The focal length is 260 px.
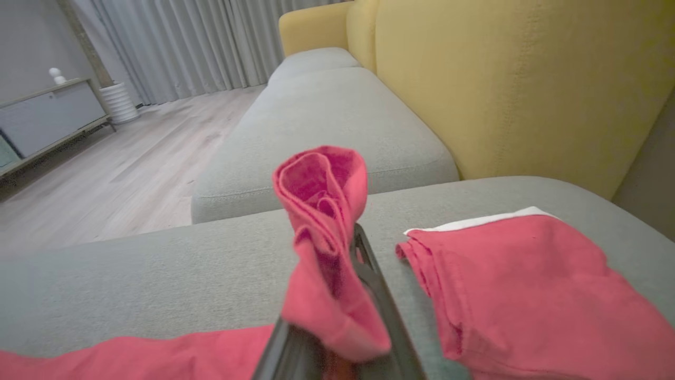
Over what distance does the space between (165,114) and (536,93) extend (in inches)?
129.18

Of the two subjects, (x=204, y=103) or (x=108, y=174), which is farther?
(x=204, y=103)

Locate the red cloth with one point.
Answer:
[321, 210]

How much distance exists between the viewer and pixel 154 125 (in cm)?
237.5

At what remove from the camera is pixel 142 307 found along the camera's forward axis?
9.41 inches

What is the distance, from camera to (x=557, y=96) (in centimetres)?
37.5

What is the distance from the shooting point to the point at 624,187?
48.7cm

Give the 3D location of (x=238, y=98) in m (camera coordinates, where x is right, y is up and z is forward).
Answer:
(-1.066, 1.209, 2.766)

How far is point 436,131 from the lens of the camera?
0.623 metres

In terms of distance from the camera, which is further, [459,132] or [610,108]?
[459,132]

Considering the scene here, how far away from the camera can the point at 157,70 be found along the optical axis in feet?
10.117

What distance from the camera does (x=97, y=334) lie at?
22.1 centimetres

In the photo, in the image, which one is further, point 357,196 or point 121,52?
point 121,52

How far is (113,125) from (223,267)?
10.014ft

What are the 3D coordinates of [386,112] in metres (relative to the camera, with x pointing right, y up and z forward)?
(0.125, 0.254, 0.665)

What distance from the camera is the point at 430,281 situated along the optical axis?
179mm

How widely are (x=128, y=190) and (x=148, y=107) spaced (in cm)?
248.5

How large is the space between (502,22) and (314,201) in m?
0.457
